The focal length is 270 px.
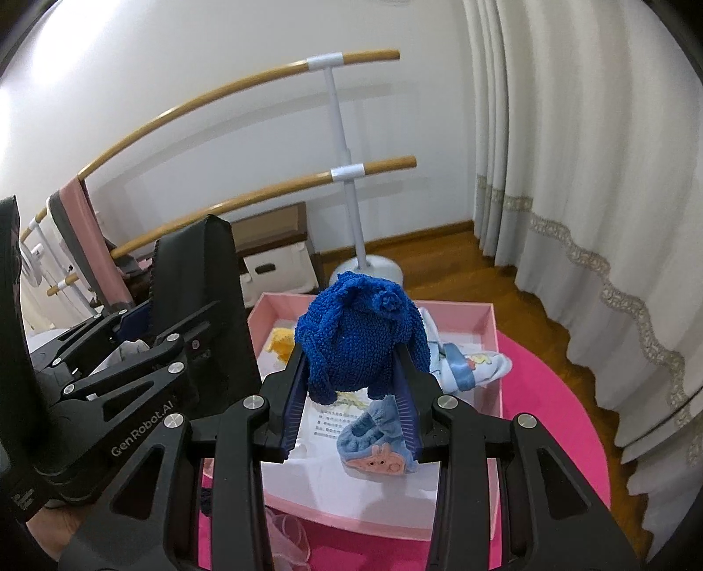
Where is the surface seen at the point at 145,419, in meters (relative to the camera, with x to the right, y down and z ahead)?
(-0.074, 0.049, 0.069)

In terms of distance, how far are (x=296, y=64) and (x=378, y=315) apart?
1.038 m

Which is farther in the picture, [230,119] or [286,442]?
[230,119]

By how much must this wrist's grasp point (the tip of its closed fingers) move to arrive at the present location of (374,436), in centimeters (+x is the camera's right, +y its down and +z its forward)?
(2.1, 9.5, 8.0)

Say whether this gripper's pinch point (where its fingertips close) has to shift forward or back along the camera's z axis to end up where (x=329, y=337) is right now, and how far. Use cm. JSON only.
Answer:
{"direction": "back", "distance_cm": 2.7}

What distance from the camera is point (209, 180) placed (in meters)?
1.220

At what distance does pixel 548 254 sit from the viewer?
93.9 cm

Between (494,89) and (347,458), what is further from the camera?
(494,89)

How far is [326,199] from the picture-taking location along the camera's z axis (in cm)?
141.6

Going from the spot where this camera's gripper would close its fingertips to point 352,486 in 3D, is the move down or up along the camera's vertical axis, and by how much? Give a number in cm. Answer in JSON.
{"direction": "down", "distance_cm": 14.5}

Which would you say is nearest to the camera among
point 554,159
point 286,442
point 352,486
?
point 286,442

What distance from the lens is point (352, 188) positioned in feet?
3.598

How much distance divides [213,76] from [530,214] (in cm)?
157.8

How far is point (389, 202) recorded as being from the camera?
4.930ft

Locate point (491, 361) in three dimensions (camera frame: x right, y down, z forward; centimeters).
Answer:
(11.9, 6.4, 20.0)

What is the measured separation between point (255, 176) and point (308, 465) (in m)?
1.350

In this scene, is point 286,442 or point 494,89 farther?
point 494,89

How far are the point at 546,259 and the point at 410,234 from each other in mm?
868

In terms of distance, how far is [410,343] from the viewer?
113 mm

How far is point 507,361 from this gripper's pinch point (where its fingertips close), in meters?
0.154

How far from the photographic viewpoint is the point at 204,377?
0.393 ft

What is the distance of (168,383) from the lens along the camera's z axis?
8.2 centimetres

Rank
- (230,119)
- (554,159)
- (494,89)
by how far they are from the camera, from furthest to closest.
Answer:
(230,119) > (494,89) > (554,159)

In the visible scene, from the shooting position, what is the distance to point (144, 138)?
966 mm

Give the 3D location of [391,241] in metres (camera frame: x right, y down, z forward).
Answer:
(0.264, -0.268, 1.659)

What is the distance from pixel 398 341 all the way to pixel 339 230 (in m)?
1.483

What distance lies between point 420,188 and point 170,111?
1332 millimetres
